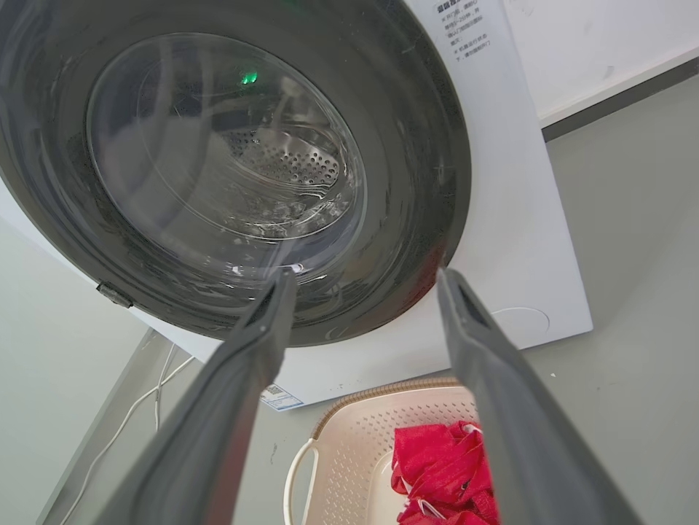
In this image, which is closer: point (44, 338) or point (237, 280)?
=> point (237, 280)
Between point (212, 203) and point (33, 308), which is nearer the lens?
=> point (212, 203)
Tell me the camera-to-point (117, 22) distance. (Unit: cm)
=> approx. 28.4 cm
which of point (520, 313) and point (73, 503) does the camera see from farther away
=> point (73, 503)
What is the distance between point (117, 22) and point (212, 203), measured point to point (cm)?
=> approx. 22.6 cm
